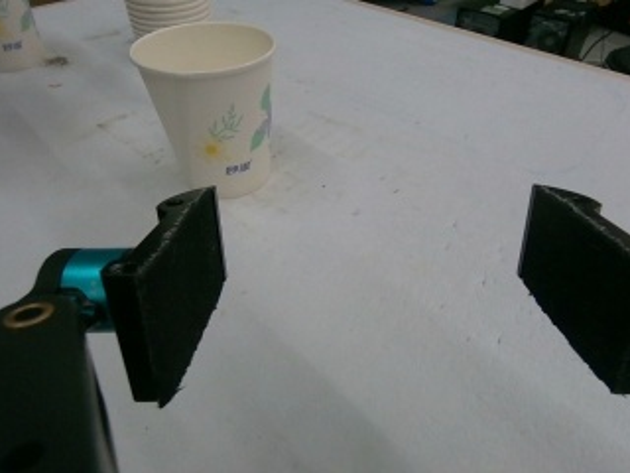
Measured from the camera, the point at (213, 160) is 24 cm away.
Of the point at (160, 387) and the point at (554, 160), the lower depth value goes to the point at (160, 387).
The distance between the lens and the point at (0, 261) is 23 cm.
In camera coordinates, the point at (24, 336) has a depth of 6 cm.
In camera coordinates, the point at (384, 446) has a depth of 15 cm.
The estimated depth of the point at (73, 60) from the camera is 41 cm.
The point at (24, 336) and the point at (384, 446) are 13 cm apart.
